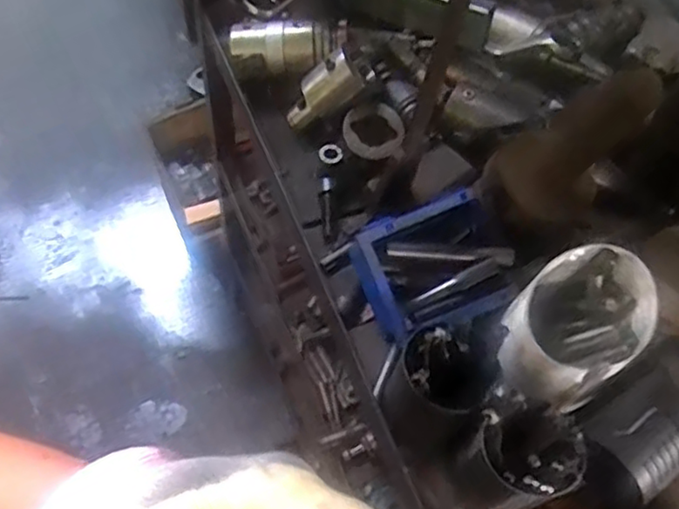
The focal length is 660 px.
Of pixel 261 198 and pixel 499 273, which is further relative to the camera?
pixel 261 198

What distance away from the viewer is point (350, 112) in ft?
2.21

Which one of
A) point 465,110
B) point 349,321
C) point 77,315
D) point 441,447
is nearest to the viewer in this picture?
point 441,447

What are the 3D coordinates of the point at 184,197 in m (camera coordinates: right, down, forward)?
(-0.318, -0.117, 1.349)

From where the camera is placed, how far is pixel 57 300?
5.116 feet

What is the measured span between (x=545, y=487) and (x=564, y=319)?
0.17 meters

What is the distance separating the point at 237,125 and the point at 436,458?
63.7 cm

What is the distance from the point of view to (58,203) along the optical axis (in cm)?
160.5

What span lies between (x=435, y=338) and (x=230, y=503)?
1.088 feet

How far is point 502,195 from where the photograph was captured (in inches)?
24.37

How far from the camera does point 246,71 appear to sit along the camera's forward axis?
72.1 centimetres

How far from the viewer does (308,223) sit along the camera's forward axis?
678 mm

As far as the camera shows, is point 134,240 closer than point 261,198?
No

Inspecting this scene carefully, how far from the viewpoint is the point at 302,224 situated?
679 mm

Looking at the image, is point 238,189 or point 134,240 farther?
point 134,240

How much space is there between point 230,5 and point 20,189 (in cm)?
116.1

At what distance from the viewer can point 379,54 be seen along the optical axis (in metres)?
0.73

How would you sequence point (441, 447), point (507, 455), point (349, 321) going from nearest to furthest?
point (507, 455), point (441, 447), point (349, 321)

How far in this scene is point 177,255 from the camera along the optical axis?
164.8cm

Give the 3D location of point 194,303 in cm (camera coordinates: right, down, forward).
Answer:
(-34.7, 11.8, 157.9)

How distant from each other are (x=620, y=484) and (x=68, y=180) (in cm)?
145.3

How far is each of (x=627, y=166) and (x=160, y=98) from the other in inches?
54.77

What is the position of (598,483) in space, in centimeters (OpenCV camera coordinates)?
(21.2, 18.7, 54.0)
